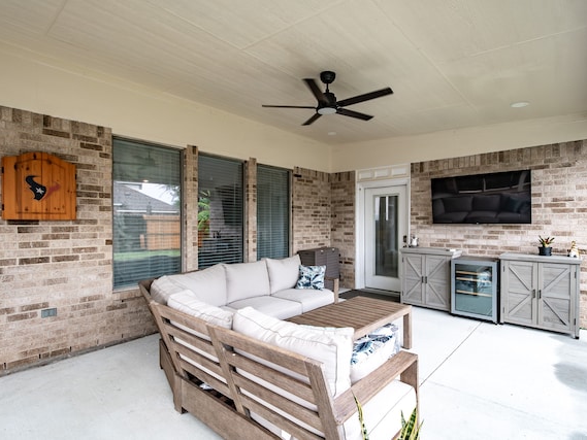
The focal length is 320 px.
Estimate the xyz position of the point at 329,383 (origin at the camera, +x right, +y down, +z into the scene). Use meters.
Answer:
(0.16, 0.72, 1.42)

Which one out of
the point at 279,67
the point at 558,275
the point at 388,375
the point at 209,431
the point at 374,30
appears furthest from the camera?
the point at 558,275

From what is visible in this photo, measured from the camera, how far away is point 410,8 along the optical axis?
2326mm

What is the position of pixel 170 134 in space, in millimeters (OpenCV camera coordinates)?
(-1595, -1114, 4175)

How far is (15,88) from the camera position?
120 inches

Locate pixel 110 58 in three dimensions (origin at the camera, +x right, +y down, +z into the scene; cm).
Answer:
(-179, -159, 315)

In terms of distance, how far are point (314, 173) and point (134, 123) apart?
348 cm

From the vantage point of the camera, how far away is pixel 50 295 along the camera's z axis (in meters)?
3.22

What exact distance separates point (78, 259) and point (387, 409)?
3307mm

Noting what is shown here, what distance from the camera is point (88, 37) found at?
2791 millimetres

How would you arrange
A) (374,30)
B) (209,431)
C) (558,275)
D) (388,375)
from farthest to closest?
(558,275) > (374,30) > (209,431) > (388,375)

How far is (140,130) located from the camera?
390 cm

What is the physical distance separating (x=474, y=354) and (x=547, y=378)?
0.64 m

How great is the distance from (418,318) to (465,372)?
5.52 ft

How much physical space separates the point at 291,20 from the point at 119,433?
321 centimetres

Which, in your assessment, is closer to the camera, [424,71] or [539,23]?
[539,23]

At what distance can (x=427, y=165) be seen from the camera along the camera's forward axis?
221 inches

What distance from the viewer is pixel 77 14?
2.47 metres

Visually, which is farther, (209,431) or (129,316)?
(129,316)

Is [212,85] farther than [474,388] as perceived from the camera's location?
Yes

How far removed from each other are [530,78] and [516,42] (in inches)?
36.0

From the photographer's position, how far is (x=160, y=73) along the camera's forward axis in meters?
3.47

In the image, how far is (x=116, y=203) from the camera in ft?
12.3
